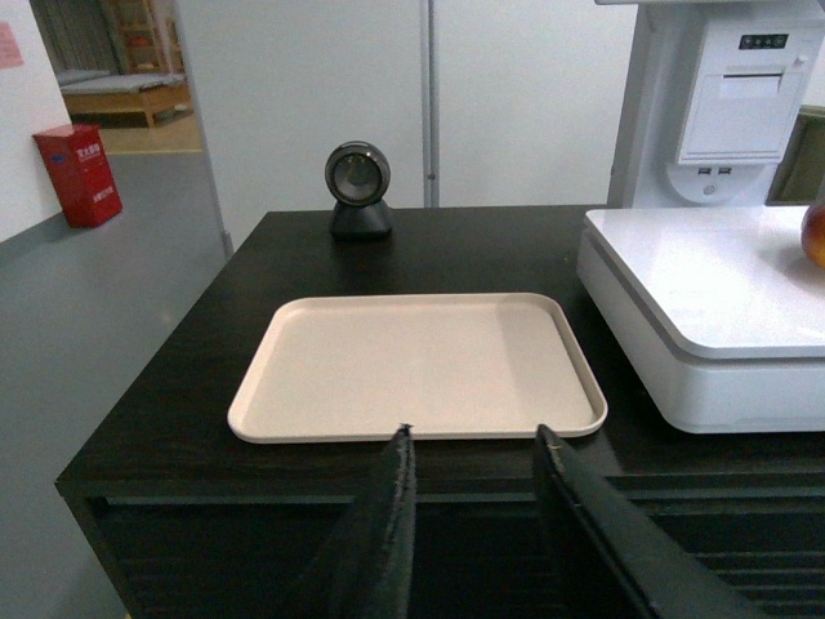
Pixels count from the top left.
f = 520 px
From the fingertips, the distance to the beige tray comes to 38 cm.
